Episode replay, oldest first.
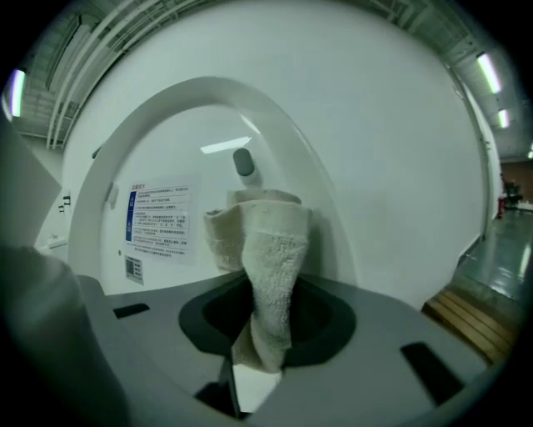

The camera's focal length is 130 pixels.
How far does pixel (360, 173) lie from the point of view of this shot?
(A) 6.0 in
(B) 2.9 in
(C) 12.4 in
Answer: (A) 6.0 in
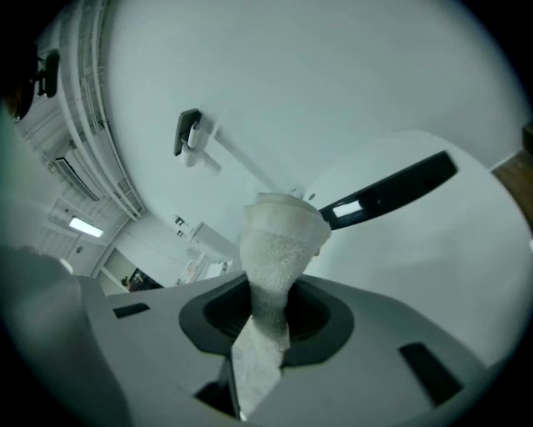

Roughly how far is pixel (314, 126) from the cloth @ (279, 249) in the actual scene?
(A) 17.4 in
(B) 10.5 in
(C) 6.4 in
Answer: (A) 17.4 in
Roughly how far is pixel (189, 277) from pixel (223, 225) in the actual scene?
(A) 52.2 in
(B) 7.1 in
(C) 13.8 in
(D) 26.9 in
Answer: (D) 26.9 in
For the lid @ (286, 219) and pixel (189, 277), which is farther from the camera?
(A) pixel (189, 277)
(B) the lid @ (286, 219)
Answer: (A) pixel (189, 277)
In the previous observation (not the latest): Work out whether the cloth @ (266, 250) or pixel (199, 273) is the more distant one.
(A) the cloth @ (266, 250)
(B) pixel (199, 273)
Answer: (B) pixel (199, 273)
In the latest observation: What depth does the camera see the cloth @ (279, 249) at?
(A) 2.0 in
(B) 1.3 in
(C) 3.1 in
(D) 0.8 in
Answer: (C) 3.1 in
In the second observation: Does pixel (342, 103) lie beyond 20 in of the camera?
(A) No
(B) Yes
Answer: (A) No
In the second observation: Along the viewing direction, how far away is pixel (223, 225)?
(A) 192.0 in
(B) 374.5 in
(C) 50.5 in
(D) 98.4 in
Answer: (C) 50.5 in
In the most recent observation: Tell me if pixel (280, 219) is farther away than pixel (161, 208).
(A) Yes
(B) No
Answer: (B) No
